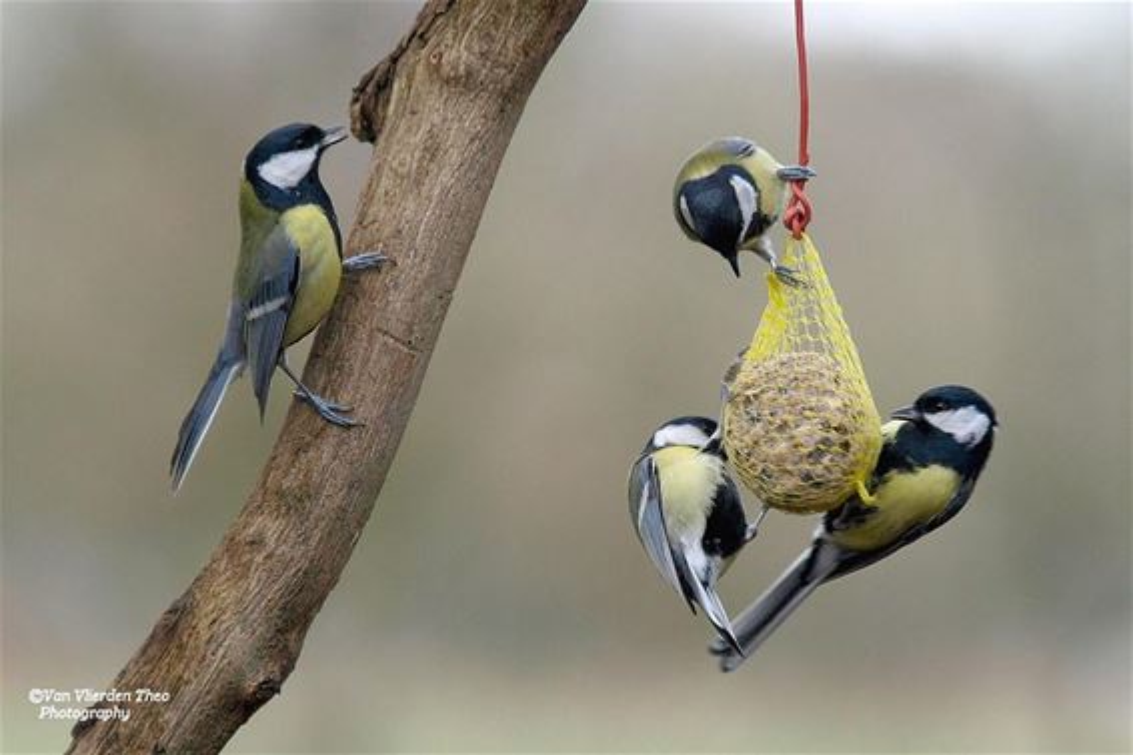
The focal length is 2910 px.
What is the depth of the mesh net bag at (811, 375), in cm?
408.6
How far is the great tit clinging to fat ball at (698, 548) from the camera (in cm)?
467.2
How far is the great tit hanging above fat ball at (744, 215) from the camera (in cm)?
452.0
